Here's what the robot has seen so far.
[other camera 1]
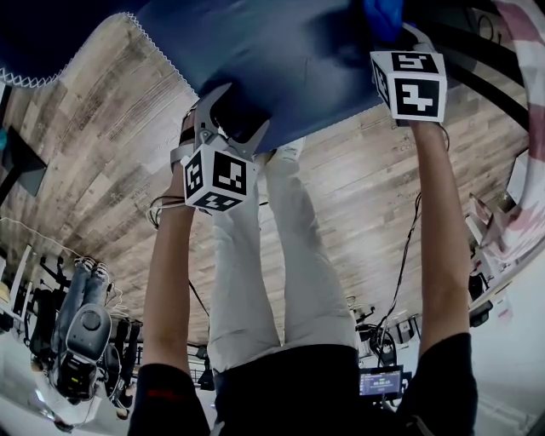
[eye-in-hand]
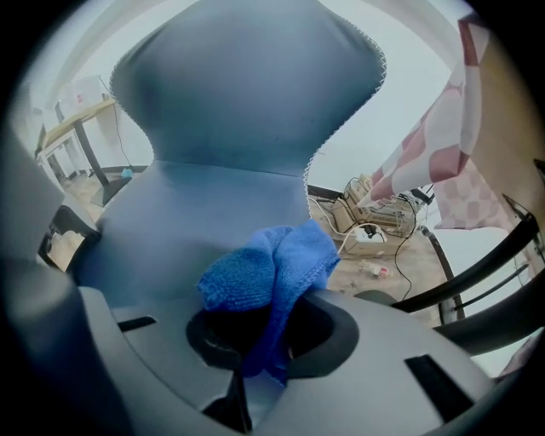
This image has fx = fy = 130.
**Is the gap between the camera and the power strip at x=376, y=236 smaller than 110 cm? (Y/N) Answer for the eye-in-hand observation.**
Y.

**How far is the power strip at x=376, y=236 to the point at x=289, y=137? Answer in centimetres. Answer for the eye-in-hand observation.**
67.6 cm.

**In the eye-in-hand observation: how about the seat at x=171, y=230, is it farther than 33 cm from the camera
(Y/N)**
N.

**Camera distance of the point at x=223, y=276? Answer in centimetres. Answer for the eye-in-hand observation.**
7.0 cm.

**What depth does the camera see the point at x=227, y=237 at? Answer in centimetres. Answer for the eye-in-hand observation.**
14.5 cm.

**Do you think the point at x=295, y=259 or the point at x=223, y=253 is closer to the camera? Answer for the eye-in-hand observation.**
The point at x=295, y=259.

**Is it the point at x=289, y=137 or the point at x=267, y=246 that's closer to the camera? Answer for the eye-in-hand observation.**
The point at x=267, y=246.

